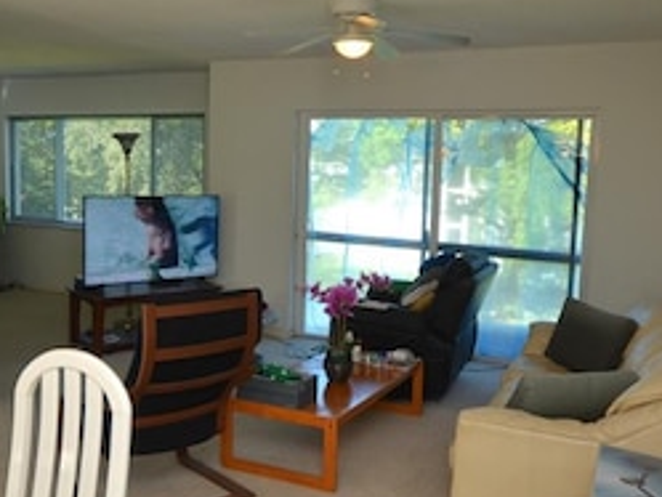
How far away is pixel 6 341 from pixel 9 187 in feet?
9.38

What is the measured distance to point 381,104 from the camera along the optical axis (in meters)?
5.99

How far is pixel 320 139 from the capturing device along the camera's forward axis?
633 centimetres

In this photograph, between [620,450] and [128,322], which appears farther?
[128,322]

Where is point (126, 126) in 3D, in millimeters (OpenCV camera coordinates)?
(-2135, -1265, 7554)

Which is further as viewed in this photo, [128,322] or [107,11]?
[128,322]

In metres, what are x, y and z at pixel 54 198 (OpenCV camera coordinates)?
(-3.05, -0.56, 7.96)

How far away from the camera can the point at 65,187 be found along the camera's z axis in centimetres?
787

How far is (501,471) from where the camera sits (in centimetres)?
292

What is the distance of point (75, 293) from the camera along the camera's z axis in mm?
5647

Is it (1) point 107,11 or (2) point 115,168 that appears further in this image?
(2) point 115,168

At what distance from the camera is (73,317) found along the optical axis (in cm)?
574

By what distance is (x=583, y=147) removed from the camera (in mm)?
5528

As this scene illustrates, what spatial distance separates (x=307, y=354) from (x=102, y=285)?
80.0 inches

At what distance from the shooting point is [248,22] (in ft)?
15.3

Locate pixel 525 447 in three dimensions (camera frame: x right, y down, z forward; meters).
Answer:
(0.71, 0.74, 2.87)

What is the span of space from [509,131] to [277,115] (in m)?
1.90

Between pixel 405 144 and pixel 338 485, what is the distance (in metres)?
3.23

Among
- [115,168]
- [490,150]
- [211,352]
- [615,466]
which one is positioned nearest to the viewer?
[615,466]

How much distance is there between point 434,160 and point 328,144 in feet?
3.06

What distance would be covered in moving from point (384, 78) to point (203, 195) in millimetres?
1921

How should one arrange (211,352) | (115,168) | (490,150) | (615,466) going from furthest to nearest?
(115,168)
(490,150)
(211,352)
(615,466)

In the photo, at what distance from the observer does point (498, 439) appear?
2.90 metres
